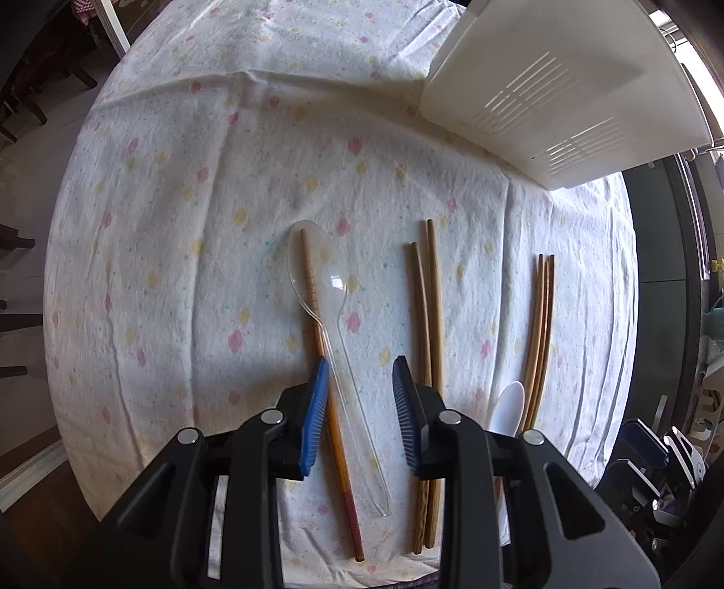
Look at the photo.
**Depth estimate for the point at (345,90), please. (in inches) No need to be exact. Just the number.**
6

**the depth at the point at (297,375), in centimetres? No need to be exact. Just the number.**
13

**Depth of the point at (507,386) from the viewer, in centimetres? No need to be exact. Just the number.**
16

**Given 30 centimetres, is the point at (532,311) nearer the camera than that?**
Yes.

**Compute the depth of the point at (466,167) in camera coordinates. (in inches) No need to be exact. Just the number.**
6

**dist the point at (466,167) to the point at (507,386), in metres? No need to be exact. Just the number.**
0.15

